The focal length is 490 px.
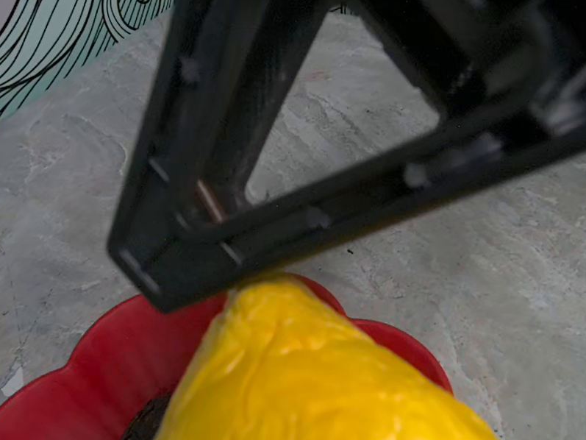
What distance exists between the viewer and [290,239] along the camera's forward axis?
7.5cm

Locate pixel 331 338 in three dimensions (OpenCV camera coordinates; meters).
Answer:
(0.006, 0.017, 0.073)

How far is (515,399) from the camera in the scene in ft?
0.916

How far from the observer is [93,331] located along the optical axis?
29.1 cm

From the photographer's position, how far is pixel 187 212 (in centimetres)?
8.0

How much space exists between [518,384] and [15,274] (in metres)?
0.388

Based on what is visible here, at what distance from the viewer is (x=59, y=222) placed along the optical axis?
45.0 cm

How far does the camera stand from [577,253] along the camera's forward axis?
34.8cm

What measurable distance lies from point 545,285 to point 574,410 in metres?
0.086

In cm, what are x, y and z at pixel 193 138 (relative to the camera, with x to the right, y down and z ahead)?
(-1.5, -1.1, 7.6)

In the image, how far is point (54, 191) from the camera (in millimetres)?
485

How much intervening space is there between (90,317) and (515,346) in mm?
298

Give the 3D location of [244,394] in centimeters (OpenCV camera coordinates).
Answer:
(-0.6, 2.2, 6.4)

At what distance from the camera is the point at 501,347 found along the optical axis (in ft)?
1.000

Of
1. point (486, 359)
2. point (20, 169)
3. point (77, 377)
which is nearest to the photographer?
point (77, 377)

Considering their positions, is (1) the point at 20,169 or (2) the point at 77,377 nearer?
(2) the point at 77,377

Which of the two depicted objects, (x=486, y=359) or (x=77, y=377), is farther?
(x=486, y=359)

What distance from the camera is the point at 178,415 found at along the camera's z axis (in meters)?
0.067

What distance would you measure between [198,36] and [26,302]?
380mm

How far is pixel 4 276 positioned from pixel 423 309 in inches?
13.25

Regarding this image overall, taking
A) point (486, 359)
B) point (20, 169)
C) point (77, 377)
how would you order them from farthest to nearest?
point (20, 169), point (486, 359), point (77, 377)
